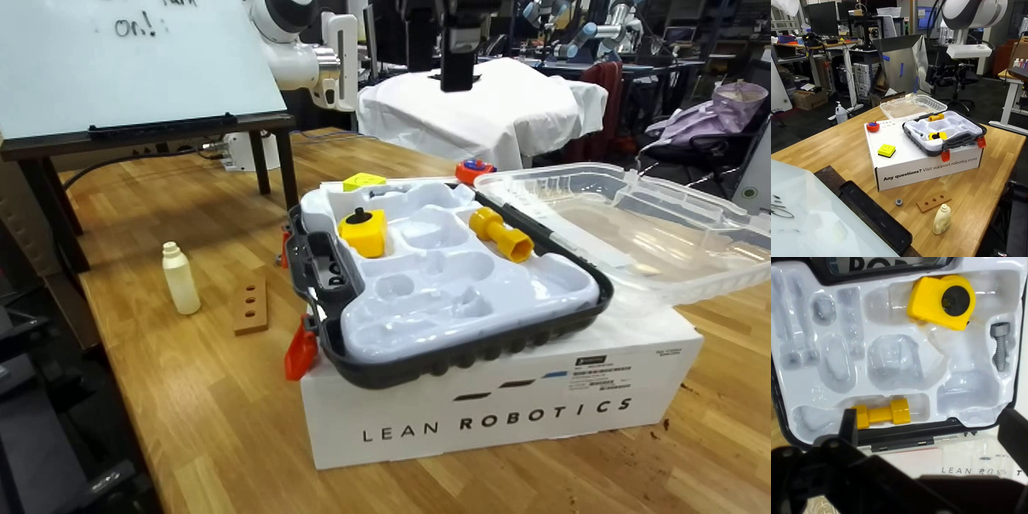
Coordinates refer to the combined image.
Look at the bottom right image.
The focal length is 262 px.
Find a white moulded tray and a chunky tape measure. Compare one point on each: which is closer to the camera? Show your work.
White moulded tray: pixel (930, 360), depth ~ 30.6 cm
Chunky tape measure: pixel (927, 303), depth ~ 27.1 cm
Comparison: 27.1 < 30.6
Closer: chunky tape measure
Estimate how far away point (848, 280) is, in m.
0.260
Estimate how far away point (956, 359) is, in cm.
32.5
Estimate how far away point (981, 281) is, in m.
0.275
